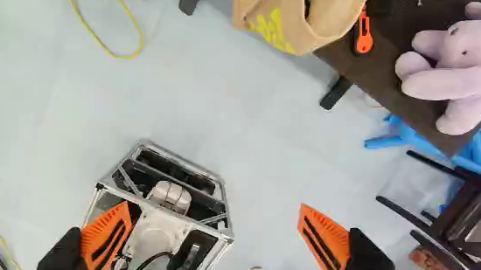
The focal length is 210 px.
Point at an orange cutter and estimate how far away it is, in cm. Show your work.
Pixel: (364, 35)
Edge pixels: (364, 9), (364, 52)
Span in the image = 52 - 9 = 43 px
Real span ≈ 9.1 cm
Depth = focal length · real span / span in the image = 210 · 9.1 / 43 = 44.4 cm
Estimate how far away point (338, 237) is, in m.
0.131
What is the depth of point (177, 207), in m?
0.830
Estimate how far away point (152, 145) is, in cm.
121.7
